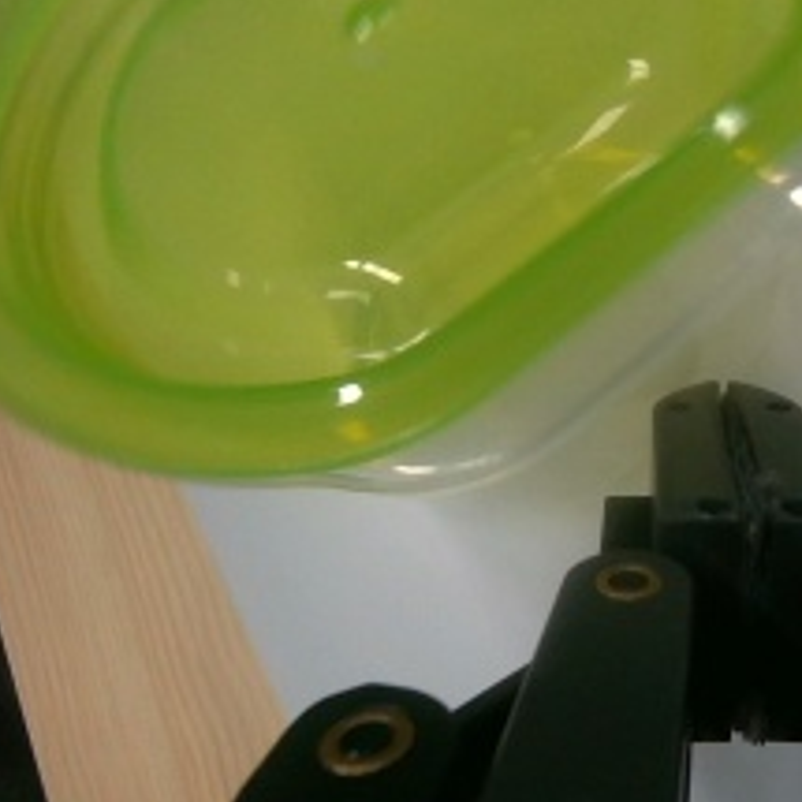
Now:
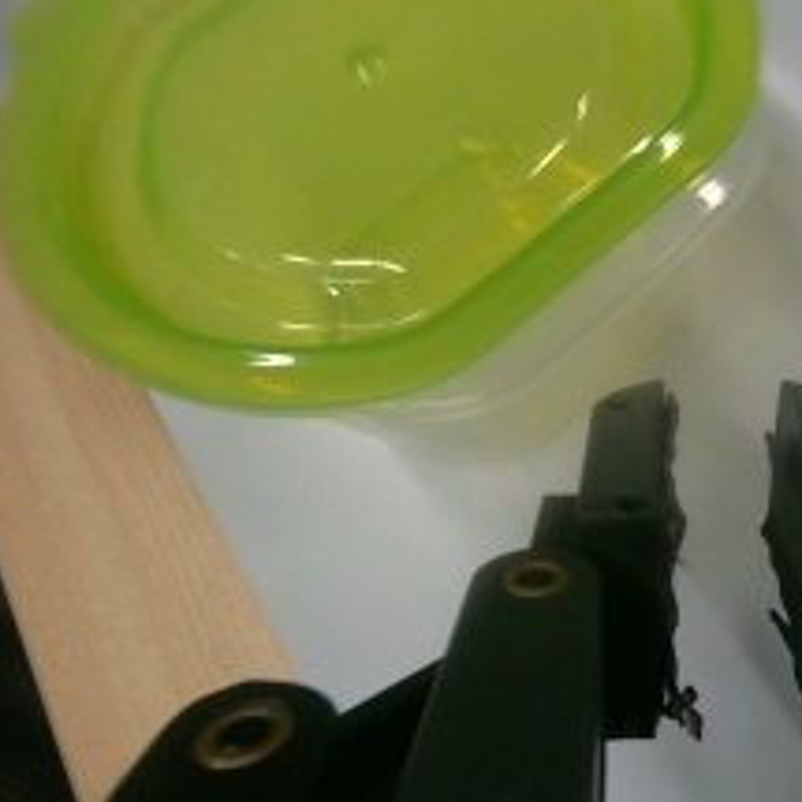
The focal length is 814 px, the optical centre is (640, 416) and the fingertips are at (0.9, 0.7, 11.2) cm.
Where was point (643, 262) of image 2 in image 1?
[725, 270]
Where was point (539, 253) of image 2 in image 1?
[585, 241]
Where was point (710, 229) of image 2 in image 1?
out of view
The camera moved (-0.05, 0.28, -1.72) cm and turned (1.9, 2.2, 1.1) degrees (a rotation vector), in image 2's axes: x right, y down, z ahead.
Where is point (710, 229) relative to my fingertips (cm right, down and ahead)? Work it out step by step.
Match in image 1: out of view, so can't triangulate
Depth ≈ 16.4 cm
Right of the camera = (x - centre x) * depth / focal length = (710 - 640) * 16.4 / 814 = 1.4 cm
Down from the camera = (y - centre y) * depth / focal length = (229 - 416) * 16.4 / 814 = -3.8 cm
Offset = (right, down, depth) - fingertips = (1.4, -3.8, 16.4) - (0.9, 0.7, 11.2) = (0.5, -4.5, 5.2) cm
Between the fingers? no
